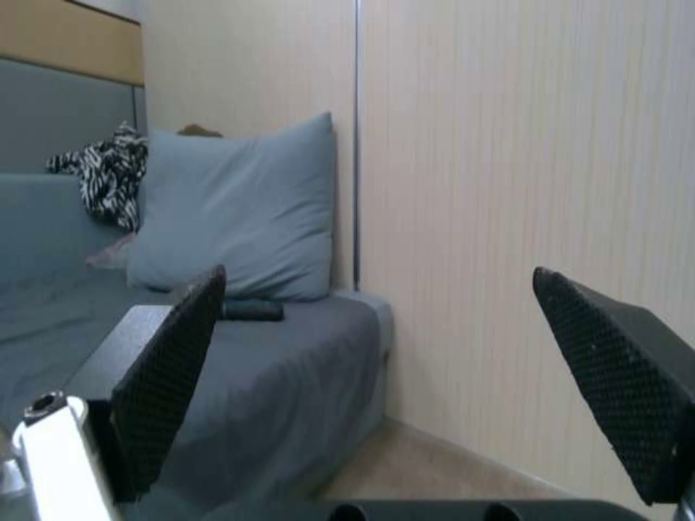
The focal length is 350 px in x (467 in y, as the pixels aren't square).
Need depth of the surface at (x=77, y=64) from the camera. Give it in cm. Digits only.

144.1

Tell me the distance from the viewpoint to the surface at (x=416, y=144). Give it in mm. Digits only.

882

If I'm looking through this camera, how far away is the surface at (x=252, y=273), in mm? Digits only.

939

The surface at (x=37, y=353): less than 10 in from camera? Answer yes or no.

No

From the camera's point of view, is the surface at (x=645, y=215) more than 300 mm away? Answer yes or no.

Yes

